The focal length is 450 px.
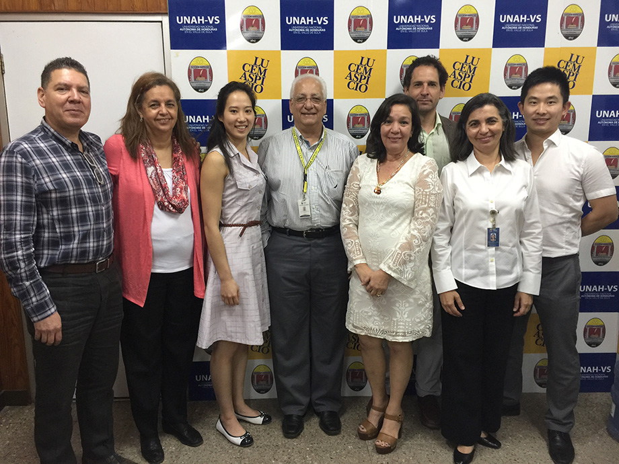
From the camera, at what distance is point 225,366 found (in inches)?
94.3

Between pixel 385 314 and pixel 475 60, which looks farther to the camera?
pixel 475 60

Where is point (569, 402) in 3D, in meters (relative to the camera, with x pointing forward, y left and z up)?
(2.33, -1.36, -0.89)

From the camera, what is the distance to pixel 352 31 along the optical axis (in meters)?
2.62

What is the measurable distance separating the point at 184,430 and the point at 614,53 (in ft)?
10.9

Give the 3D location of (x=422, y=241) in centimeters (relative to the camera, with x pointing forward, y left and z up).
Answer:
(212, -54, -4)

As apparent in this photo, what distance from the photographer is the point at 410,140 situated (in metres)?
2.26

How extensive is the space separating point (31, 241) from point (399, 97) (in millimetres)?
1737

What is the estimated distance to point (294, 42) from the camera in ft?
8.63

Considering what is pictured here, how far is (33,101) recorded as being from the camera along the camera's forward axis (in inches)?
101

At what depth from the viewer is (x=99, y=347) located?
6.56ft

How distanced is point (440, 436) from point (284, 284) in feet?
3.96

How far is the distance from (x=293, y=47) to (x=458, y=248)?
4.94ft

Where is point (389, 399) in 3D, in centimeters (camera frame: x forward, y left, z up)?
(256, -46, -96)

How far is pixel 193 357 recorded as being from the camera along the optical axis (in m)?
2.79

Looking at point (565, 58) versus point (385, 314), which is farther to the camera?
point (565, 58)

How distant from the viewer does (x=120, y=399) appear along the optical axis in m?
2.88

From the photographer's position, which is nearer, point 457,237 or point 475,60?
point 457,237

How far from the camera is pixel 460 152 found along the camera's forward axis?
215 cm

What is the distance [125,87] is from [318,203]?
4.40ft

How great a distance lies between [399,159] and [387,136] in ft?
0.43
